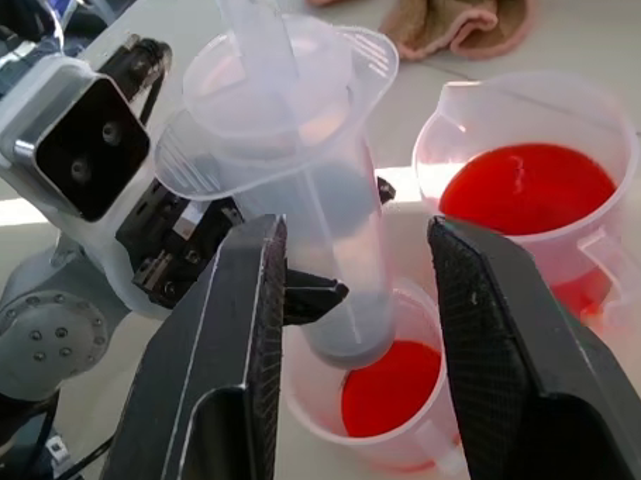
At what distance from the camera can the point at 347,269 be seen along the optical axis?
0.169m

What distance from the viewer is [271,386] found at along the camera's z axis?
6.8 cm

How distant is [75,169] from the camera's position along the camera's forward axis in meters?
0.176

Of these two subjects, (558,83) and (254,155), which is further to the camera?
(558,83)

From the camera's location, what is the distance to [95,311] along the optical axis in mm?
261

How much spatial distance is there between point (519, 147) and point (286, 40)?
19.0 centimetres

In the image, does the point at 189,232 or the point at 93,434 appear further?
the point at 93,434

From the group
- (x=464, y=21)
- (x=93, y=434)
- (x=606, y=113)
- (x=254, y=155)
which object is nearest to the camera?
(x=254, y=155)

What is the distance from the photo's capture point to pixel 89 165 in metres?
0.180

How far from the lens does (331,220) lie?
0.151 metres

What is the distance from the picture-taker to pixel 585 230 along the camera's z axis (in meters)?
0.216

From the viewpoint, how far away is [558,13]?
1.381ft

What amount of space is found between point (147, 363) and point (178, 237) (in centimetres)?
13.3

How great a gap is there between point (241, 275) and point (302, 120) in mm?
64

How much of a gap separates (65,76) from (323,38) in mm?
96

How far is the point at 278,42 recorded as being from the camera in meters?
0.128

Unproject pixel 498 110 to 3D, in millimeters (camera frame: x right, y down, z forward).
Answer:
(87, -64, 273)

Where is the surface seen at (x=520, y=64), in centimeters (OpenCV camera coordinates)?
(14.9, -13.1, 41.0)

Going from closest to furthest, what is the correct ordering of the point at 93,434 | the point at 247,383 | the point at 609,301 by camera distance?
the point at 247,383 → the point at 609,301 → the point at 93,434

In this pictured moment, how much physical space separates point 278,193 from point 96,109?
0.079 metres

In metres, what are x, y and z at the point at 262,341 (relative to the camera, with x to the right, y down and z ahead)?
(-0.007, 0.012, 0.067)

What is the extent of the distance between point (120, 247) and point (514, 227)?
18.4 centimetres

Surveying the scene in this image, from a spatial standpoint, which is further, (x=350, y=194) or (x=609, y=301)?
(x=609, y=301)
